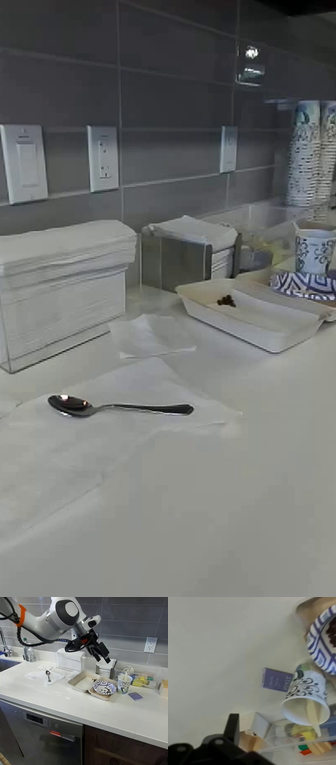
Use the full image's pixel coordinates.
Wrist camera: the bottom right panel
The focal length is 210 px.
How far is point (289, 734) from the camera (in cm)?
58.2
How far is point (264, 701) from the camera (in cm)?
58.1
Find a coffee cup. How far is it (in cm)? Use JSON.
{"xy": [304, 687], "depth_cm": 36.8}
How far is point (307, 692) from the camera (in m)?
0.358
